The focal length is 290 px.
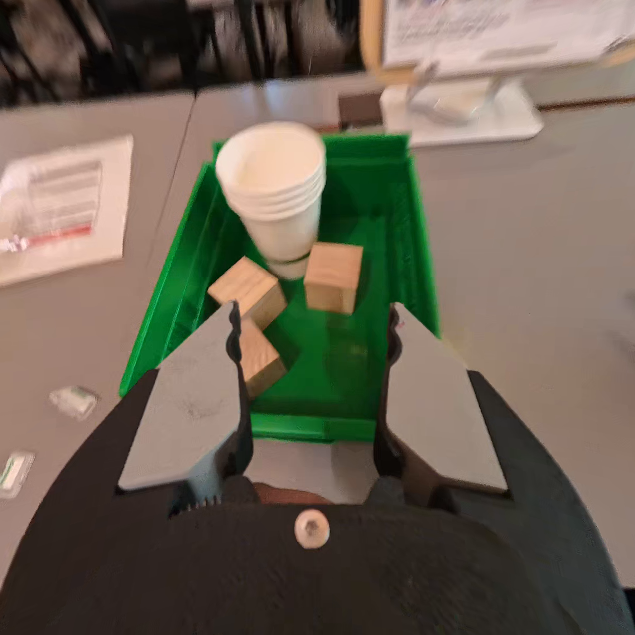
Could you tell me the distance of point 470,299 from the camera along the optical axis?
319 mm

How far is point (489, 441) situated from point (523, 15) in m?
0.465

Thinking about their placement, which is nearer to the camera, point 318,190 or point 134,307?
point 318,190

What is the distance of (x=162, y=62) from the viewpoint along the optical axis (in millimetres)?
2238

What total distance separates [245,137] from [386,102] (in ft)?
1.211

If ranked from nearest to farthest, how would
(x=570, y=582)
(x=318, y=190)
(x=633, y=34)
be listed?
(x=570, y=582) < (x=318, y=190) < (x=633, y=34)

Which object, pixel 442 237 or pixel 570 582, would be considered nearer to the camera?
pixel 570 582

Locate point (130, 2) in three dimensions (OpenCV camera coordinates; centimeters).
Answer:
(-92.6, -154.8, 147.3)

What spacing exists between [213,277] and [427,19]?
0.357 metres

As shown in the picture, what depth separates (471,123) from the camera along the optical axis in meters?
0.462

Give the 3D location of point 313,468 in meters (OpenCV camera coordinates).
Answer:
(-0.004, 0.134, 0.251)

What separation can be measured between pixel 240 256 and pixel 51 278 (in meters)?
0.253

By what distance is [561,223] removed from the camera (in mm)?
361

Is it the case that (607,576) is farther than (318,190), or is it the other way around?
(318,190)

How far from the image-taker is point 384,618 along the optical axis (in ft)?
0.128

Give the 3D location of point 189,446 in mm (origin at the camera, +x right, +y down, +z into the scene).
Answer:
(-30, 30, 66)

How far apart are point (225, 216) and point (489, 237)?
0.317 meters

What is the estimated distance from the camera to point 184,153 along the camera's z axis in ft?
1.600

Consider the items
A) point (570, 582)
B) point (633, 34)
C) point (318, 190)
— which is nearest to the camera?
point (570, 582)

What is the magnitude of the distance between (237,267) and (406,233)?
0.168 meters

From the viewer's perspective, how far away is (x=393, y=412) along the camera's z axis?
0.248 ft

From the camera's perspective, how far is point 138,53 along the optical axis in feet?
5.451

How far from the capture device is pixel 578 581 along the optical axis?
1.81 inches
